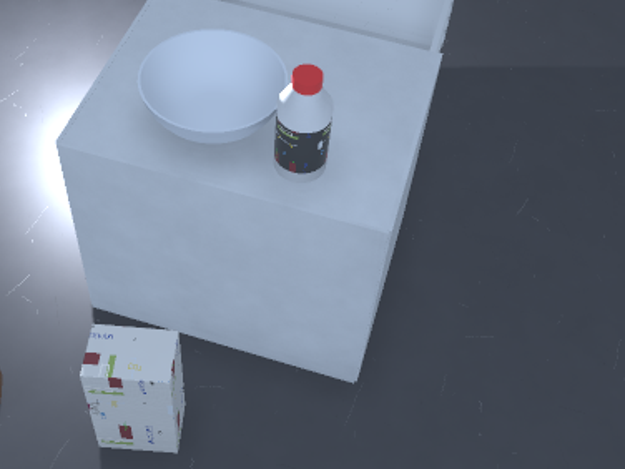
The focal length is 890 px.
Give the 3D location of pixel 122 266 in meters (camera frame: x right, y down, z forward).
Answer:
(-0.232, 0.040, 1.082)

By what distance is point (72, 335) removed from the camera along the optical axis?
115.5cm

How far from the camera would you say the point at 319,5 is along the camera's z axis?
4.253 feet

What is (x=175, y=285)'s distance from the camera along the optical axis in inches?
42.53

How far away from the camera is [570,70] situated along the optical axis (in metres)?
1.53

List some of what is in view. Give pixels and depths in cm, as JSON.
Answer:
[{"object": "box", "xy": [135, 386], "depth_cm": 93.8}, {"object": "bowl", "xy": [211, 85], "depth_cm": 99.0}, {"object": "bottle", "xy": [303, 127], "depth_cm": 85.4}]

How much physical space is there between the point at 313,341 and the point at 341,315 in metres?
0.08

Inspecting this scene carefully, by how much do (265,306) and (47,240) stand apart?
372 millimetres

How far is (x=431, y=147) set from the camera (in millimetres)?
1402

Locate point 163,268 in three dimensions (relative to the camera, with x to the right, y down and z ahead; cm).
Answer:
(-17.8, 4.1, 105.8)

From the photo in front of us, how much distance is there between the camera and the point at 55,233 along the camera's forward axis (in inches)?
49.18

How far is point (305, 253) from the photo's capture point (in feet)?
3.13

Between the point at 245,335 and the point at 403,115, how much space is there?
1.141ft

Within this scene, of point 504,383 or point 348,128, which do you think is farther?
point 504,383

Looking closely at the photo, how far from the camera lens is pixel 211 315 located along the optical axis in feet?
3.65

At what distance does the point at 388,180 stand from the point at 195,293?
298 mm

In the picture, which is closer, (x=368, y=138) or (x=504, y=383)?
(x=368, y=138)
